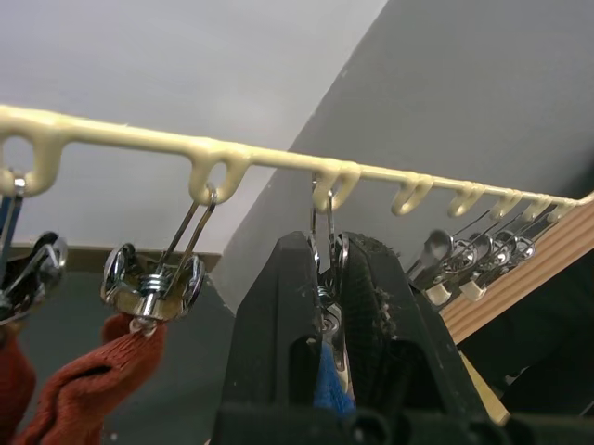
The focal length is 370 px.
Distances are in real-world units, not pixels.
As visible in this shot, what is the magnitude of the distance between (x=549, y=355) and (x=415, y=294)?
38.65 inches

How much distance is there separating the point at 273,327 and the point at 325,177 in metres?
0.046

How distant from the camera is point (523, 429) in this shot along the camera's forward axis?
0.050 metres

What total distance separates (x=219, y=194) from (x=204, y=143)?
0.016 meters

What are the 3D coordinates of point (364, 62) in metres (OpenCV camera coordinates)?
(0.172, -0.387, 0.876)

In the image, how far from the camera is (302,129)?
1.004 m

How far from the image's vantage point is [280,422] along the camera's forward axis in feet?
0.155

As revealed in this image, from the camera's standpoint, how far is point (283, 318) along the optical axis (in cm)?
6.4

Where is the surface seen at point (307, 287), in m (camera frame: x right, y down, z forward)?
(0.003, 0.013, 0.071)

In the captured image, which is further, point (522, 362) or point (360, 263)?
point (522, 362)

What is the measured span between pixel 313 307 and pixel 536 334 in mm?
962

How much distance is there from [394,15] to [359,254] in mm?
910

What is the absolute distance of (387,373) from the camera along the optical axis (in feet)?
0.214

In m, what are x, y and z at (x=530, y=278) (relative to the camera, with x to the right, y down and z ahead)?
(0.236, 0.056, 0.355)

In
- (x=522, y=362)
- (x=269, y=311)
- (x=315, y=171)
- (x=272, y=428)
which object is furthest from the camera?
(x=522, y=362)

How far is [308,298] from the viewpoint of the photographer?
0.068m

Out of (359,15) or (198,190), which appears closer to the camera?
(198,190)

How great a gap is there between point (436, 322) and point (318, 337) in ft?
0.080

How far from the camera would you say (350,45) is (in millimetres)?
892

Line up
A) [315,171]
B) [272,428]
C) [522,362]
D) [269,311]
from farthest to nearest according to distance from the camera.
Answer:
[522,362], [315,171], [269,311], [272,428]

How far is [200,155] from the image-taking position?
7.6 centimetres

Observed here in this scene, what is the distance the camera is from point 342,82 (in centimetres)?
91.6
